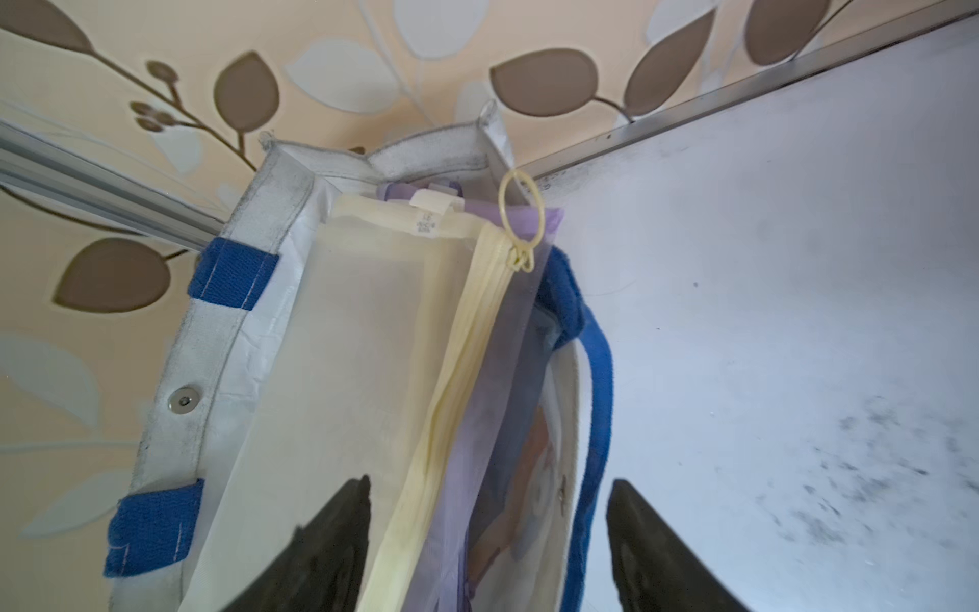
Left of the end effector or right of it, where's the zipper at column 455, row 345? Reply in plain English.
In this image, the zipper at column 455, row 345 sits on the gripper's left.
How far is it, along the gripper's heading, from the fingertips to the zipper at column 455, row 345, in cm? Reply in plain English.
Depth-wise, along the approach, the zipper at column 455, row 345 lies in front of the fingers by 5.6 cm.
